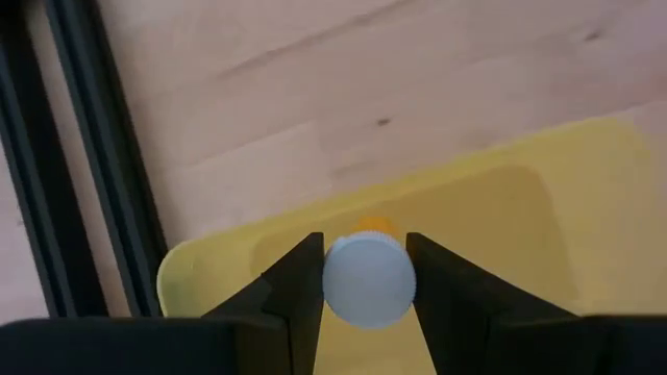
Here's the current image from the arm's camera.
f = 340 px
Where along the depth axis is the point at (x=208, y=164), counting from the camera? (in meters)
0.201 meters, roughly.
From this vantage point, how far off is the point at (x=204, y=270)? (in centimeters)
The point at (x=204, y=270) sits about 20.1 centimeters away.
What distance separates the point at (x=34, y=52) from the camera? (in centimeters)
Its depth is about 21.4 centimeters.
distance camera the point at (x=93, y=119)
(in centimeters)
Close to 19.5 centimeters.
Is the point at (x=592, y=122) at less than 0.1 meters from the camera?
No
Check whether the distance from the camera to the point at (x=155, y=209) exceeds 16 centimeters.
Yes
